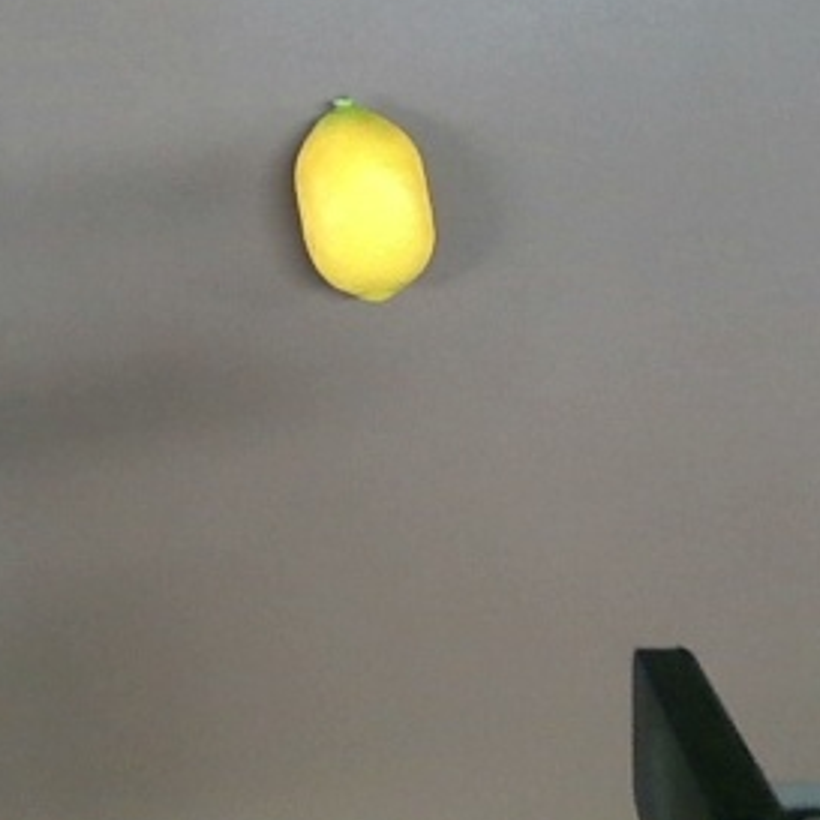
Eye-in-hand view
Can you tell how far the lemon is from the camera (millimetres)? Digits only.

502

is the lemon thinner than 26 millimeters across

no

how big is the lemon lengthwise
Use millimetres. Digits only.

88

